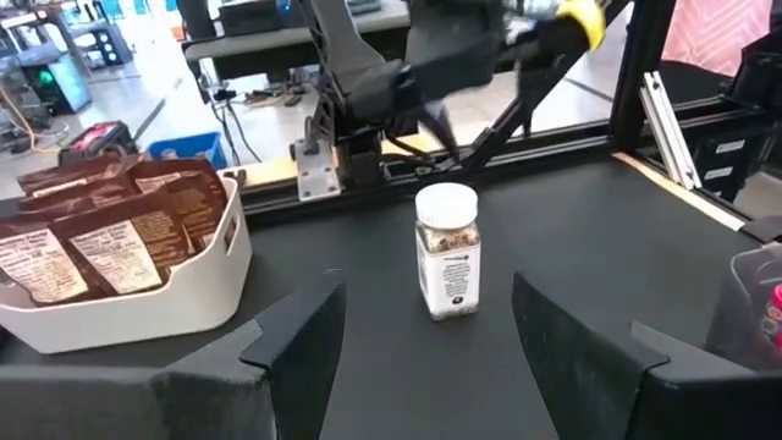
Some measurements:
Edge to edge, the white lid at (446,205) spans 4.4 cm.
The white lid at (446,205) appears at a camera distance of 28.8 cm.
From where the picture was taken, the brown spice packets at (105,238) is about 29.7 cm away.
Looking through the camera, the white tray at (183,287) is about 31.0 cm away.
